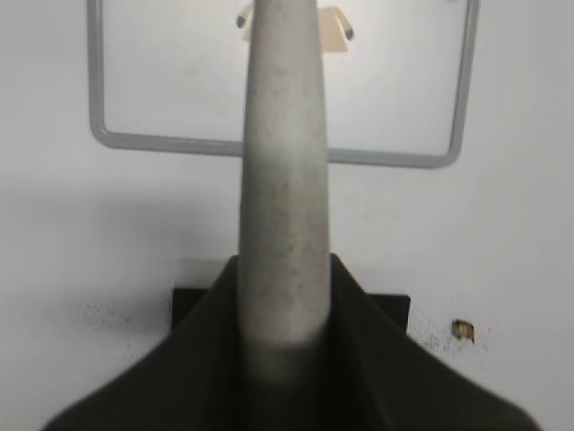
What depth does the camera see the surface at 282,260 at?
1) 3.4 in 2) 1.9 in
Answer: 1
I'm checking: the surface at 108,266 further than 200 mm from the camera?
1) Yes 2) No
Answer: 1
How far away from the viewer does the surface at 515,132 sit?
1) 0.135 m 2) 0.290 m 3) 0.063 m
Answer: 2
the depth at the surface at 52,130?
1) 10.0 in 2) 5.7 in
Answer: 1
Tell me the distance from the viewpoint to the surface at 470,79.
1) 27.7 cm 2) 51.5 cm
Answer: 1
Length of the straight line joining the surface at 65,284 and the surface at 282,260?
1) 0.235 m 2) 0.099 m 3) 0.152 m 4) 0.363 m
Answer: 1
